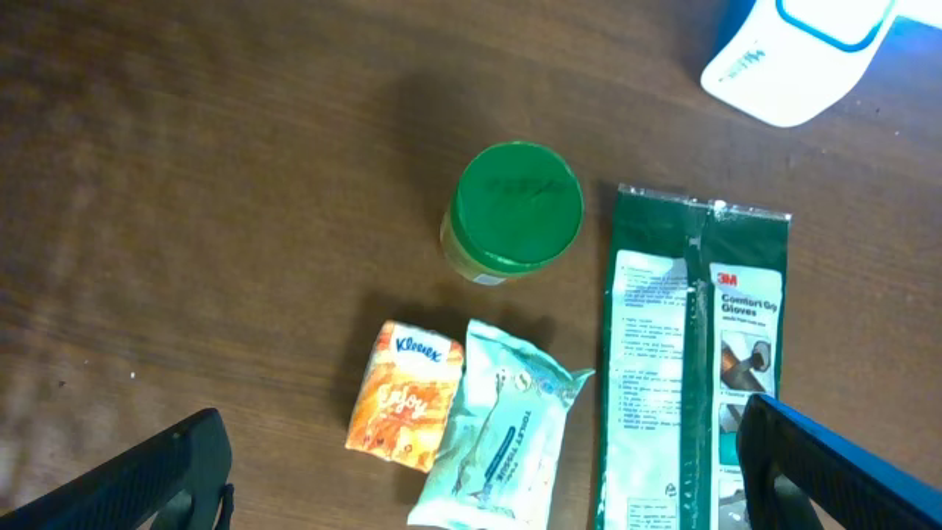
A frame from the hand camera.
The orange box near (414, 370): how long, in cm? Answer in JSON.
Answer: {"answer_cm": 7.4}
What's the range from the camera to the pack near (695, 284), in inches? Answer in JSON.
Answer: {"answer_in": 13.1}
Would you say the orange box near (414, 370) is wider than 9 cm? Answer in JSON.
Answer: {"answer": false}
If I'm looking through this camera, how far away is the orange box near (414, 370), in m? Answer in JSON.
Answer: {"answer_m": 0.276}
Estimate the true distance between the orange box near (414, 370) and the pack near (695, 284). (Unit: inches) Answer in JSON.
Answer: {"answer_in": 8.0}
